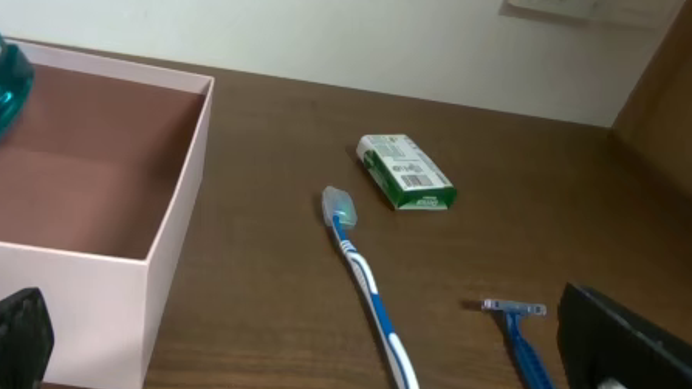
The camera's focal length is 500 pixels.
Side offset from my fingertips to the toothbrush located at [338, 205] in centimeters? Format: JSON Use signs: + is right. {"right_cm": 4}
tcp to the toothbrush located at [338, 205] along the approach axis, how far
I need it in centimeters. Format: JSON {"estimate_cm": 26}
